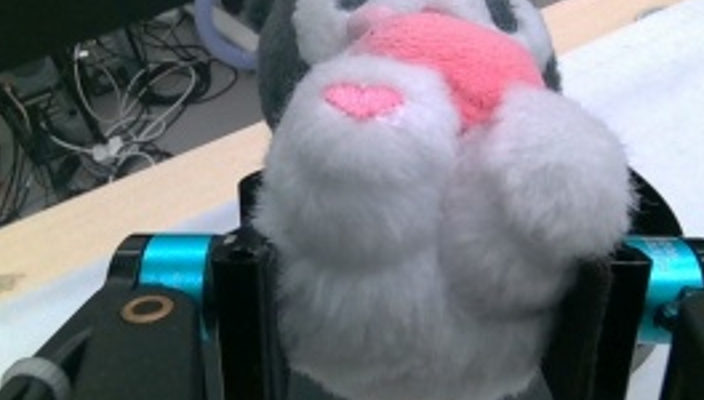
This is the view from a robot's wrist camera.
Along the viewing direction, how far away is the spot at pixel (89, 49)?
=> 1.451 m
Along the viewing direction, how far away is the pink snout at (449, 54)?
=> 0.084 m
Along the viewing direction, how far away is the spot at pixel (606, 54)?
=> 0.420 m
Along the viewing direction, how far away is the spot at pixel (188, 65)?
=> 1.601 m
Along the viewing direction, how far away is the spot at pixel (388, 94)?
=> 0.078 m
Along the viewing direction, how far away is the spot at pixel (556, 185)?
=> 0.074 m
